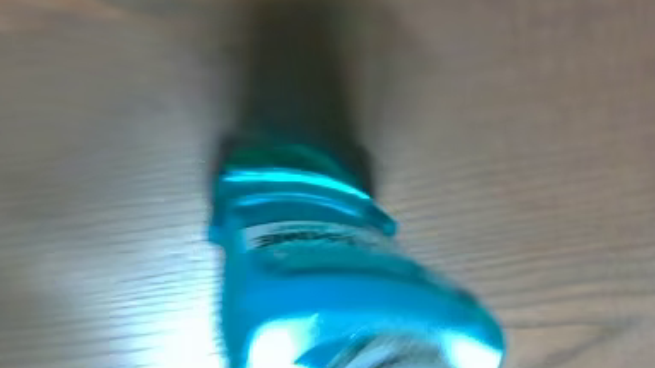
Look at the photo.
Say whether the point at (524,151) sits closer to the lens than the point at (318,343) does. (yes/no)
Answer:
no
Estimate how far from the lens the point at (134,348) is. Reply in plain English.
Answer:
Around 24.9 centimetres.
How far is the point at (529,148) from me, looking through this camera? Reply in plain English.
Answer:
Somewhere near 26.6 centimetres.
